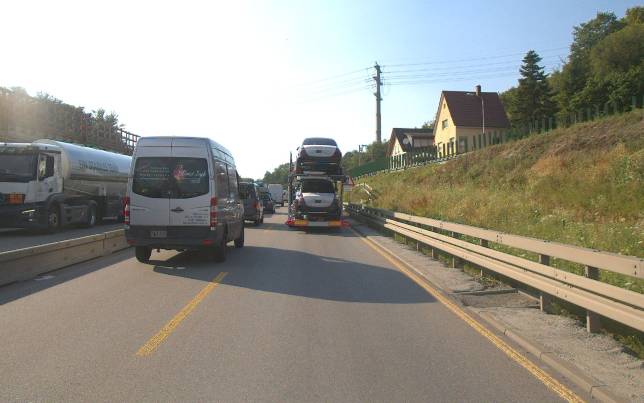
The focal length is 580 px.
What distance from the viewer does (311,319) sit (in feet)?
24.2

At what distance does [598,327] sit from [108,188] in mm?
23918

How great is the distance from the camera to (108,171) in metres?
26.3

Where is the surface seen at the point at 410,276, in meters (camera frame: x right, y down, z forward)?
(1.70, 1.36, 11.23)

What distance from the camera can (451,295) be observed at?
30.0 ft

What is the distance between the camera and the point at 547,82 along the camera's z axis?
7214 centimetres

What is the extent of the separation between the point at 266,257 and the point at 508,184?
21.8 m

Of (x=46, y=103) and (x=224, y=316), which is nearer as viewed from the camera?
(x=224, y=316)

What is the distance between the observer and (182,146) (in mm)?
11613

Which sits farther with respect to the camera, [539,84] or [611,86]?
[539,84]

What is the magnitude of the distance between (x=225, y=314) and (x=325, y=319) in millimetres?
1322

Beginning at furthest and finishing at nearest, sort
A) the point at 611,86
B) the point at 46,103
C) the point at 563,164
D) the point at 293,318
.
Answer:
the point at 611,86 > the point at 46,103 > the point at 563,164 > the point at 293,318

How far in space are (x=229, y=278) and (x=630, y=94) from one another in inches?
1554

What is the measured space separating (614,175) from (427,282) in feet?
50.6

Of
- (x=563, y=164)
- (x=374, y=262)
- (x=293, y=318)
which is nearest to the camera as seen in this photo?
(x=293, y=318)

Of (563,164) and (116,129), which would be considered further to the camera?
(116,129)

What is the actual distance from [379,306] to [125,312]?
341cm

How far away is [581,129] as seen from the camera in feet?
105

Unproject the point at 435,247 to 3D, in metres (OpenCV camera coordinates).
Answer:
(2.80, 1.09, 14.49)

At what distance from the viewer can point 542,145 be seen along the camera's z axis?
112ft

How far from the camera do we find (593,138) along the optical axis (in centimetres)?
2916

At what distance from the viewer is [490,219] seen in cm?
2143

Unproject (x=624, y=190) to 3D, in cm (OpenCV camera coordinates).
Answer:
(1104, -38, 2139)
